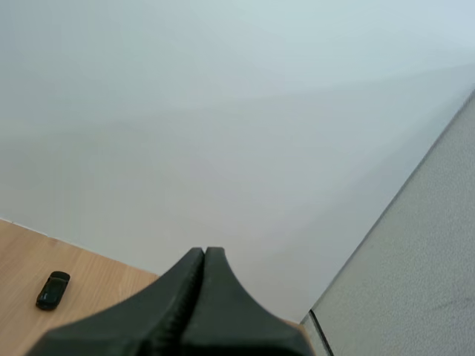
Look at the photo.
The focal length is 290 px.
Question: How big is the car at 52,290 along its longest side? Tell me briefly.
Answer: close to 0.060 metres

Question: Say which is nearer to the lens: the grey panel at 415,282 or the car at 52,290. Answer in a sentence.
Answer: It looks like the car is nearer.

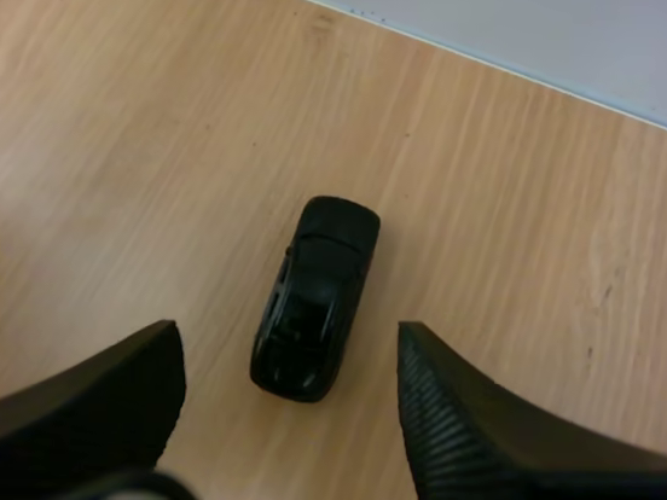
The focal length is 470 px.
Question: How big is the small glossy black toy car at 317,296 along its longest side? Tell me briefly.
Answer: close to 0.066 metres

